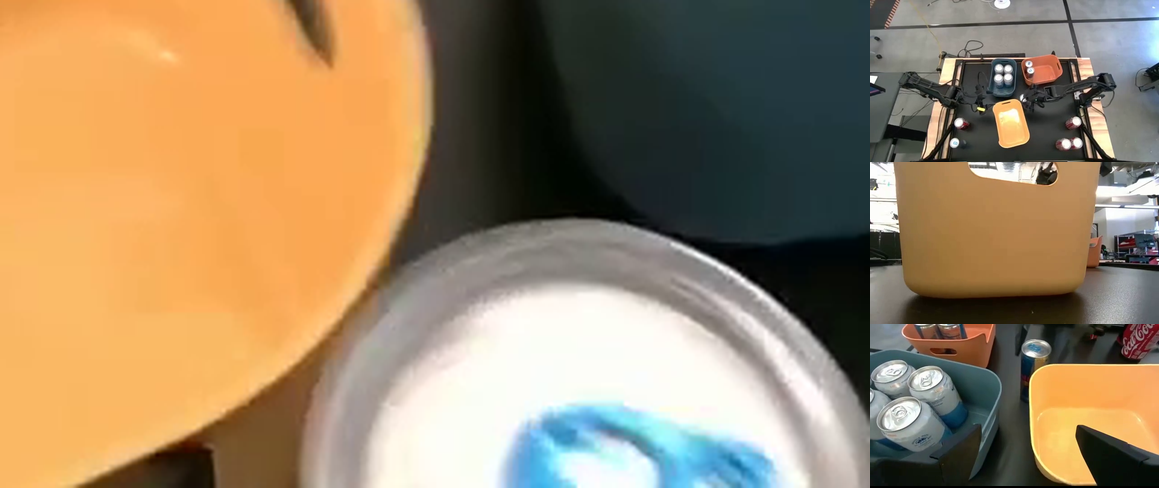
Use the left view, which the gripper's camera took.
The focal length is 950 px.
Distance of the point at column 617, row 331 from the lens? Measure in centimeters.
9.8
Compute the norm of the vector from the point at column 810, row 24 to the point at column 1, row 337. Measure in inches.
7.7
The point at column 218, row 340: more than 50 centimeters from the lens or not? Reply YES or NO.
NO.
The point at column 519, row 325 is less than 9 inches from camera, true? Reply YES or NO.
YES.
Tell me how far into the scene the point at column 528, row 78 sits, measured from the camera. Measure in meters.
0.276
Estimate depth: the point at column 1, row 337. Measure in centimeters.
23.6
